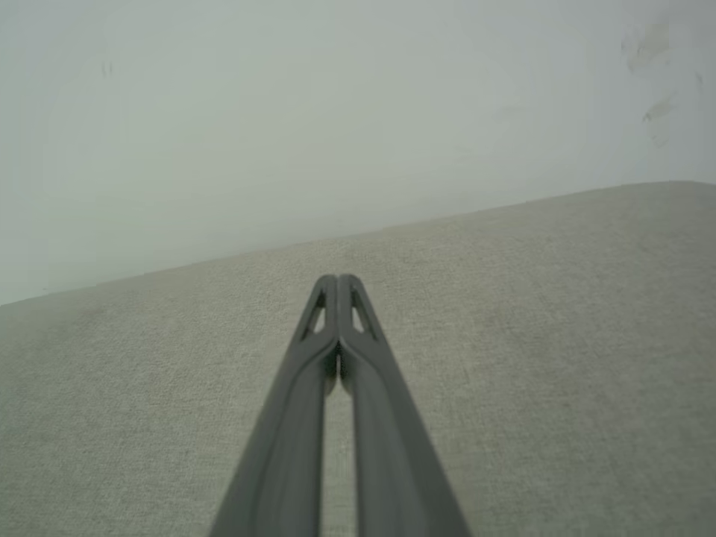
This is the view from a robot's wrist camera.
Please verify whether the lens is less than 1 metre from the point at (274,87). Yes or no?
yes
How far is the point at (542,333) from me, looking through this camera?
0.24 metres
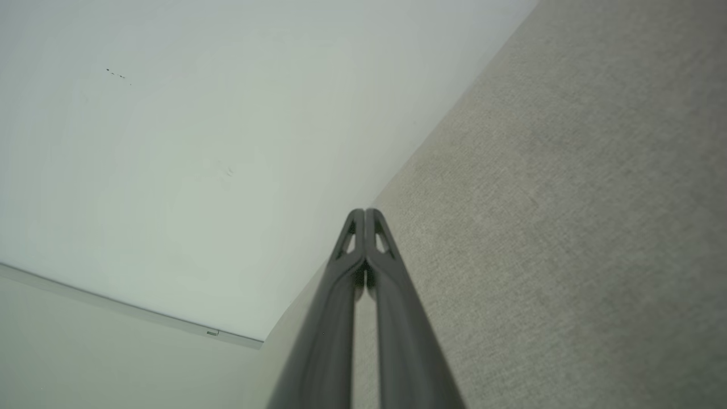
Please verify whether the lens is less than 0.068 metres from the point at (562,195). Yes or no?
no
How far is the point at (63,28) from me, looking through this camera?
0.46 metres
